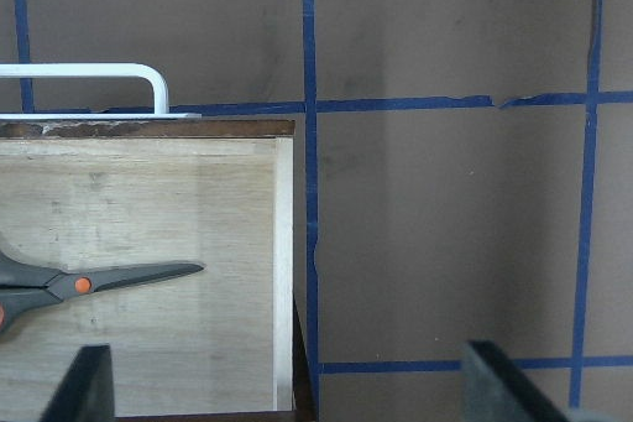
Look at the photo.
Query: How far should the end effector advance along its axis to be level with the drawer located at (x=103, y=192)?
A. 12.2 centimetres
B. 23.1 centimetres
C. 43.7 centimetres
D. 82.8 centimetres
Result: B. 23.1 centimetres
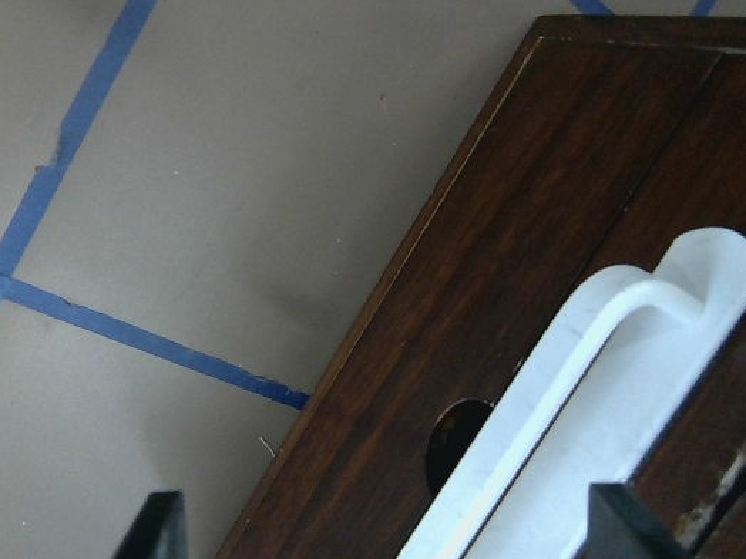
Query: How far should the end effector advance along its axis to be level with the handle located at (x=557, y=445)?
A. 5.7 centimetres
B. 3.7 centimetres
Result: B. 3.7 centimetres
